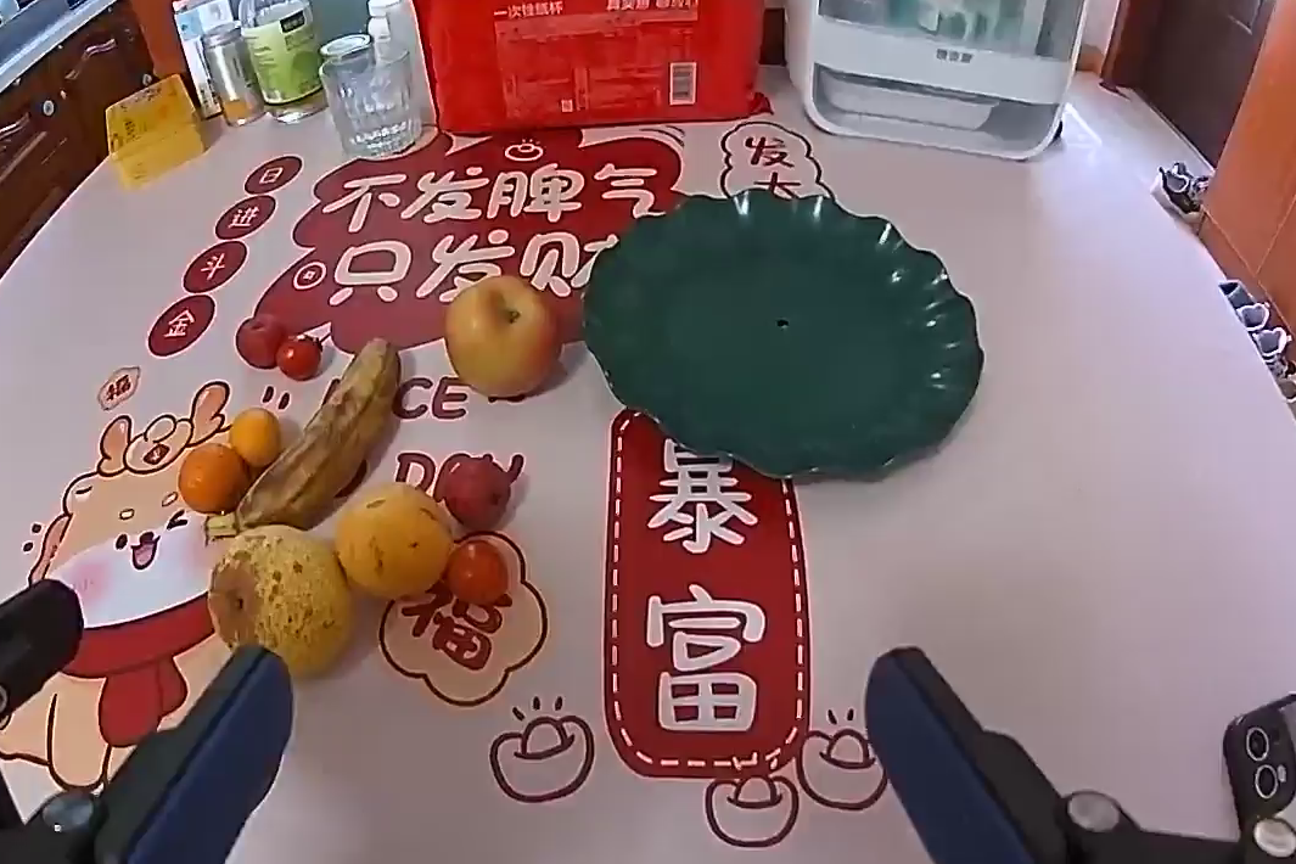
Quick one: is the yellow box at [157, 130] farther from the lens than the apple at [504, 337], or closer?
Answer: Farther.
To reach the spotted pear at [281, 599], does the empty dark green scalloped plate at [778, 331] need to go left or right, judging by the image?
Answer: Left.
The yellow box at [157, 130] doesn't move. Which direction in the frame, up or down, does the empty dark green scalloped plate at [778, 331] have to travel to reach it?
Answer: Up.
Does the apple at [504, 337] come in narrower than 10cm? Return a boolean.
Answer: True
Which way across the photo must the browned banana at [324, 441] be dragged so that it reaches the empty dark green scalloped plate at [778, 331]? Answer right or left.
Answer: Right.
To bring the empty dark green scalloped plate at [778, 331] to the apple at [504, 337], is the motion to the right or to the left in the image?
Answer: Left.
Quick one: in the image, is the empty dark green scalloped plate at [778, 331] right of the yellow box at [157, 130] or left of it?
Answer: Right.
